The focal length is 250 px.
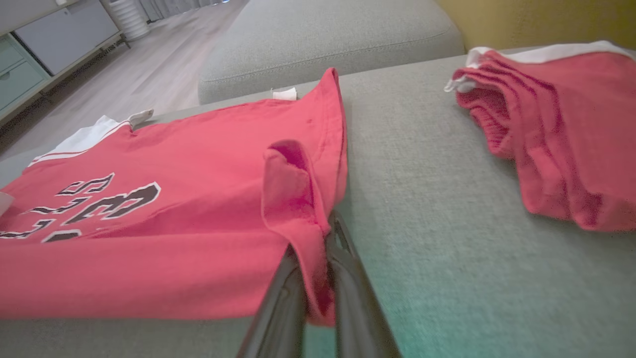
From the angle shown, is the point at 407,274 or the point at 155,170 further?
the point at 155,170

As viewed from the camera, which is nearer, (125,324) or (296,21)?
(125,324)

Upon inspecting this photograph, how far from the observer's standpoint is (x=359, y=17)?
1.574 ft

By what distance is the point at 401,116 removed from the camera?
0.707 ft

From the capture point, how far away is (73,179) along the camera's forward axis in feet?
0.805

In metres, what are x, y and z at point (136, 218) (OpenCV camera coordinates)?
(-0.130, 0.014, 0.173)

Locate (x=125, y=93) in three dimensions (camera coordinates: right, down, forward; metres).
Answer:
(-1.239, -0.676, 1.532)

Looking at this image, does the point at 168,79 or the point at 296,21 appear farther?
the point at 168,79

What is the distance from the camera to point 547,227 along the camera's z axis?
0.429 feet

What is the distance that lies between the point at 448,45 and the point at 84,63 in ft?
10.356

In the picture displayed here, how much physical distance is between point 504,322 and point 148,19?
4470 mm

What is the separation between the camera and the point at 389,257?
0.137 metres

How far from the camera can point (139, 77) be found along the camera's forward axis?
1684 mm

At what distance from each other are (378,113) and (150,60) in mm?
2395

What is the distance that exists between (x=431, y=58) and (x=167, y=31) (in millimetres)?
3093

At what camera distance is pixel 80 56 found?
1859 mm

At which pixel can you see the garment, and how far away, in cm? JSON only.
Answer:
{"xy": [293, 199], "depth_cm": 11.5}

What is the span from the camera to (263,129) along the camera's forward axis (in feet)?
0.771
